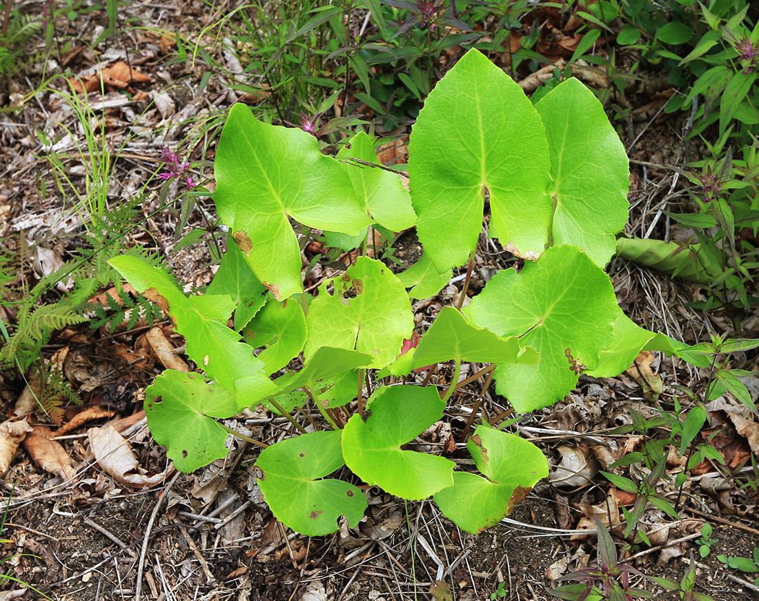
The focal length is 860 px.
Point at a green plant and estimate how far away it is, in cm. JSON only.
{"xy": [374, 305], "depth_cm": 71.3}
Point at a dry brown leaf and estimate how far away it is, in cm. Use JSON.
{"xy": [121, 458], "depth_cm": 87.5}
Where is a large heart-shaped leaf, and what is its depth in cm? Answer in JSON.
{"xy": [478, 165], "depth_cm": 70.6}
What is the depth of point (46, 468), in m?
0.882
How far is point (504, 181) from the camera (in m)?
0.708
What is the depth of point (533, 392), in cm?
70.1
